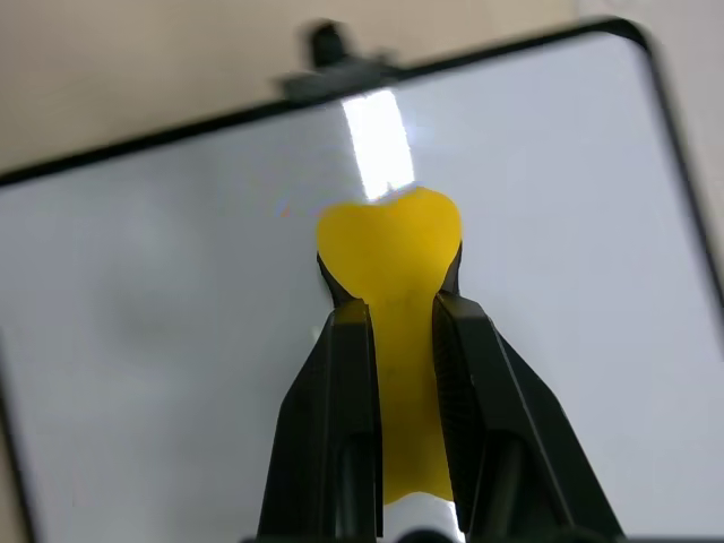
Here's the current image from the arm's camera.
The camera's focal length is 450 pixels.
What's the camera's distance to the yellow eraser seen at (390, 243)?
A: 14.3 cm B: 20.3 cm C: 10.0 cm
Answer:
C
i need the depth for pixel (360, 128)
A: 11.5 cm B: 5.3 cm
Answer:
A
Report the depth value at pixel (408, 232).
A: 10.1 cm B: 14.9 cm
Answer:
A
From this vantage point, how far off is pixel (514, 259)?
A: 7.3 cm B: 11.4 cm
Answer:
B
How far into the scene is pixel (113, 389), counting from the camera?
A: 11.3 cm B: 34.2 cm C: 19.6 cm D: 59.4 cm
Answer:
A
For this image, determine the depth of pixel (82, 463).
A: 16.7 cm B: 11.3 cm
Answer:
B
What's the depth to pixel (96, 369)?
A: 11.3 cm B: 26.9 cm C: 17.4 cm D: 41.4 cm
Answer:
A
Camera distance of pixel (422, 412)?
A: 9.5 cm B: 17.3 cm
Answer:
A
